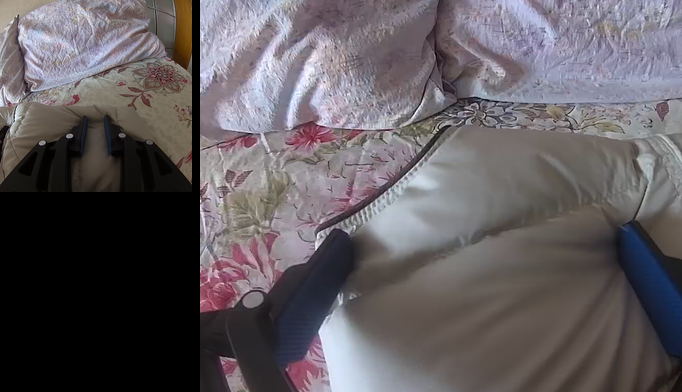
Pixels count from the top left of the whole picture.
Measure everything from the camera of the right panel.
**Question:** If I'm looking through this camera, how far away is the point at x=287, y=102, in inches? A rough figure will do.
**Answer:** It's 10 in away.

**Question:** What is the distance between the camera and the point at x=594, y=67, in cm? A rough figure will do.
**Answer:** Somewhere near 25 cm.

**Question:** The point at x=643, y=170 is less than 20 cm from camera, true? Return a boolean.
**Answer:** true

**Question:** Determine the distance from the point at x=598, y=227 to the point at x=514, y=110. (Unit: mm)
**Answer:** That's roughly 177 mm.

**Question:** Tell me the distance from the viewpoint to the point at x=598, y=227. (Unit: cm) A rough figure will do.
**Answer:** Maybe 11 cm.

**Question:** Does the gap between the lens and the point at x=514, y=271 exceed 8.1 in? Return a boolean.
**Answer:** false

